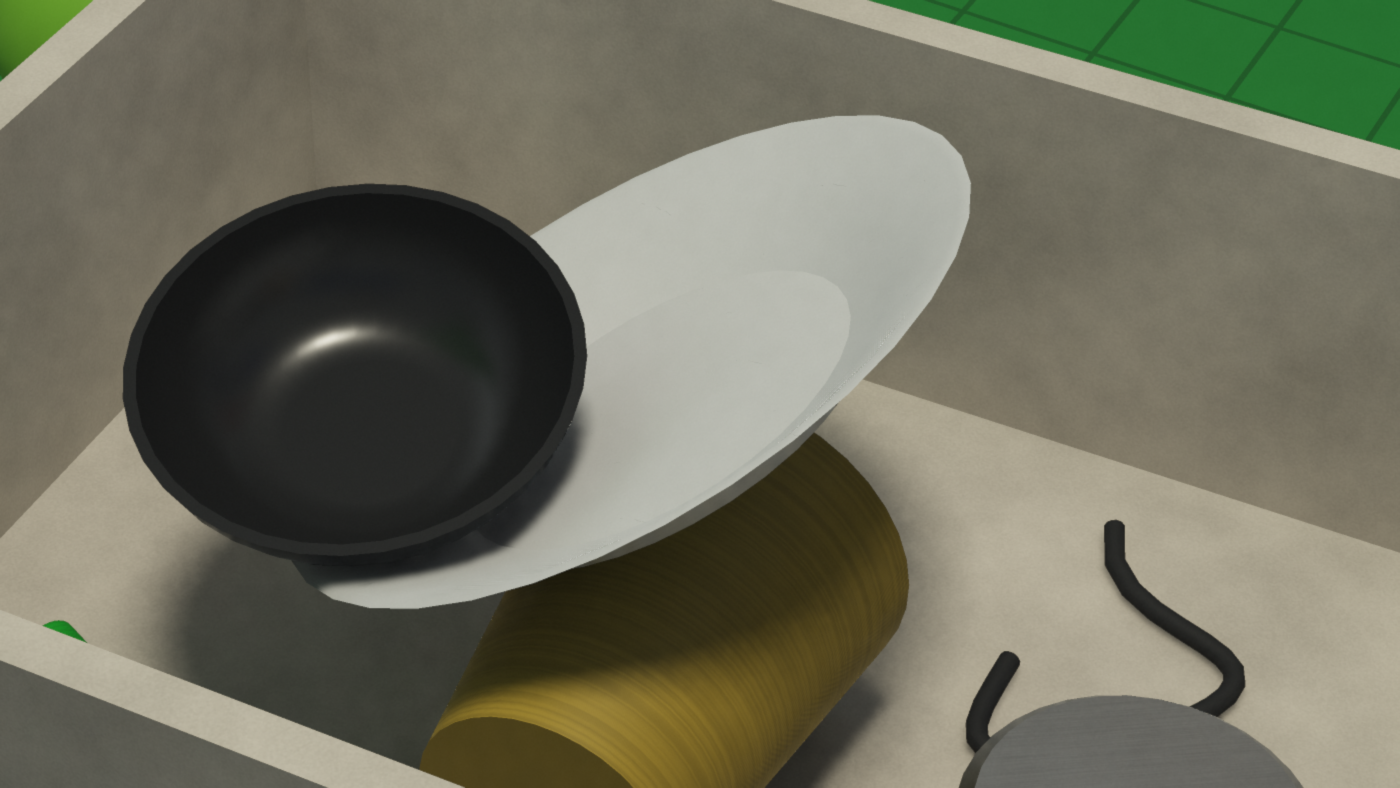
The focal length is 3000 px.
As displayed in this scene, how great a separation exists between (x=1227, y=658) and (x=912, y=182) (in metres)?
0.159

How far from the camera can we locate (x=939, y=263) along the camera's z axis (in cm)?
64.7

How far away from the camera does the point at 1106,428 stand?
822 mm

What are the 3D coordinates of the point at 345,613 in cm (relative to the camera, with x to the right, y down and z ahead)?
(-9.1, 5.7, 77.3)

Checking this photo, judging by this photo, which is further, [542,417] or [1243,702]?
[1243,702]

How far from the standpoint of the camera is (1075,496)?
81.6 cm

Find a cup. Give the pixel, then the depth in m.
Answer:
(685, 645), 0.661 m

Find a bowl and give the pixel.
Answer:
(355, 373)

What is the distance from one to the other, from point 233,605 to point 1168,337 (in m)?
0.255

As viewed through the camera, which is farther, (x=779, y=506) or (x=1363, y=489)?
(x=1363, y=489)

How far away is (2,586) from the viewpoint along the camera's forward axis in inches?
30.55

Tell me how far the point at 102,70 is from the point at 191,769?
24.1cm

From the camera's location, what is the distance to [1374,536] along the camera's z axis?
2.639 feet

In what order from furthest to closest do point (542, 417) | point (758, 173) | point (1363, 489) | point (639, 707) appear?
point (1363, 489), point (758, 173), point (542, 417), point (639, 707)

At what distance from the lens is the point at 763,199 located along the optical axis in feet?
2.432

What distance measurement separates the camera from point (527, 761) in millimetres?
651

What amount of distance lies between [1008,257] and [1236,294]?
63 mm

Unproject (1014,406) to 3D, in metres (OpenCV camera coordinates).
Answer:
(0.087, 0.003, 0.832)

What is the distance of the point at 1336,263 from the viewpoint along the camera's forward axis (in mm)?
757
